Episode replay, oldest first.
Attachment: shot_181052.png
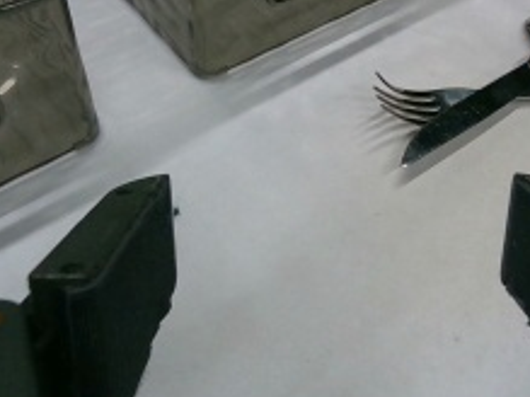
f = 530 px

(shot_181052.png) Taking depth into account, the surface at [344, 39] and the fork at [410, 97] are 49 mm apart.
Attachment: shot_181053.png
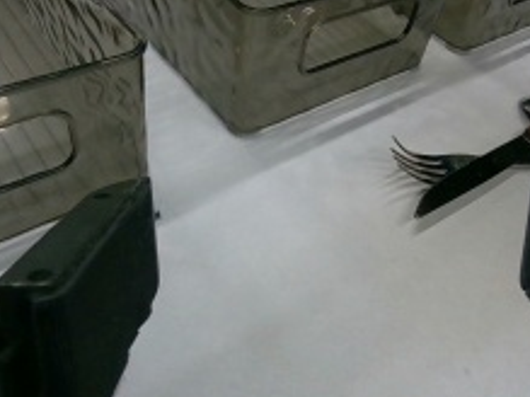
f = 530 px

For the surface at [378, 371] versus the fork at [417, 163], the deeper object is the fork at [417, 163].
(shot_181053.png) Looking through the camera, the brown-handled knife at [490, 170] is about 274 mm away.
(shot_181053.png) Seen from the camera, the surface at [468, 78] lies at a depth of 340 mm.
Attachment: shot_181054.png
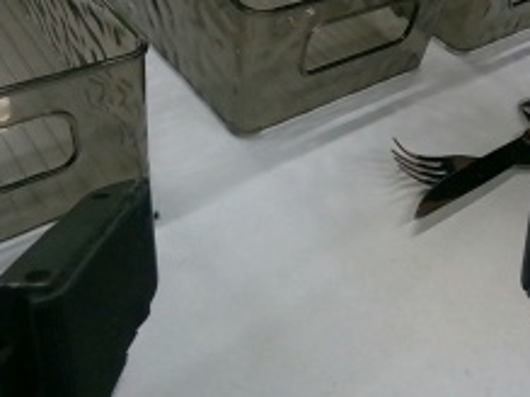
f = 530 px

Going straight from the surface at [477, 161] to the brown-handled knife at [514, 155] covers 26 mm.
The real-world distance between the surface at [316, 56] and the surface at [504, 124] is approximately 126 mm.
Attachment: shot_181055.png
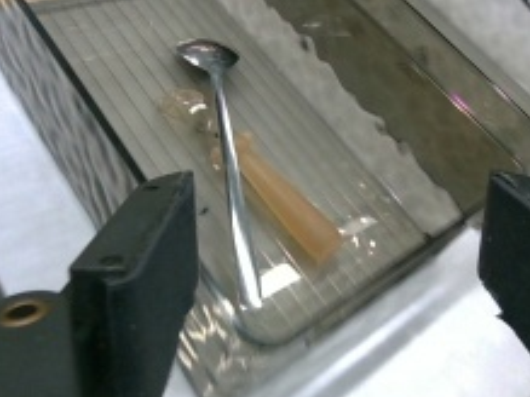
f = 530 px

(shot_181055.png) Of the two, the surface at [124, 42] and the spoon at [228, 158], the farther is the surface at [124, 42].
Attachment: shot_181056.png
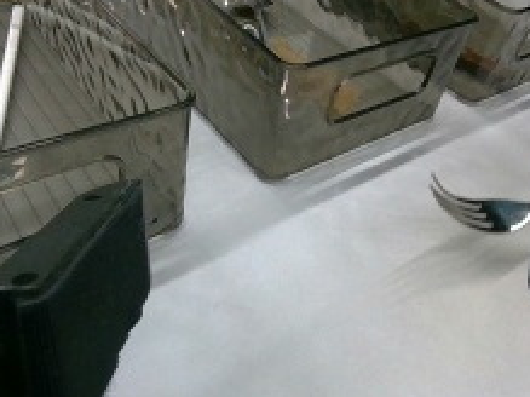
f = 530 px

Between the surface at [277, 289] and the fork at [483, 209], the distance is 129 mm.
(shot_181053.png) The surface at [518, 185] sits 280 mm from the camera.
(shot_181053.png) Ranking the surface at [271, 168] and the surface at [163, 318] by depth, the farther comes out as the surface at [271, 168].
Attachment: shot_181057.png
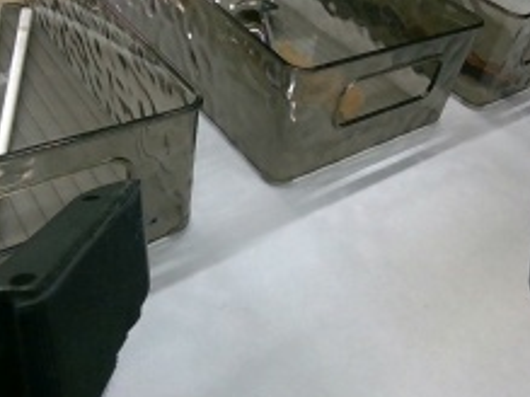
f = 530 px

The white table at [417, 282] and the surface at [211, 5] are 179 mm apart.
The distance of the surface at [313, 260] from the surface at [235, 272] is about 39 mm.
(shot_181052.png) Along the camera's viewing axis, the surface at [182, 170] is 222 mm out.
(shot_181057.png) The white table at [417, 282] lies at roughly 260 mm from the camera.
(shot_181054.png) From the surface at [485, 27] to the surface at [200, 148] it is 221 mm.
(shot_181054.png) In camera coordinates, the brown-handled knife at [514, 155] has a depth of 286 mm.
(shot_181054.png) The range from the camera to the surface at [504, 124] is 314 mm.
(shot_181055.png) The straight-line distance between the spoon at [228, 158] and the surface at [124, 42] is 107 mm.
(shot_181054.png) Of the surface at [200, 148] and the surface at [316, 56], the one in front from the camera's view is the surface at [200, 148].
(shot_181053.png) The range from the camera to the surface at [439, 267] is 241 mm.
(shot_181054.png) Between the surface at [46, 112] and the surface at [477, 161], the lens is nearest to the surface at [46, 112].
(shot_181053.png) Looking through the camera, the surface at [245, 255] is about 235 mm away.
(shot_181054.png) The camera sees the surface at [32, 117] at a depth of 189 mm.
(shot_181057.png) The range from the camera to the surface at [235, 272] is 251 mm.
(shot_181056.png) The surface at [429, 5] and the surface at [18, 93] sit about 264 mm from each other.
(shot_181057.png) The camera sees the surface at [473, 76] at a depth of 368 mm.
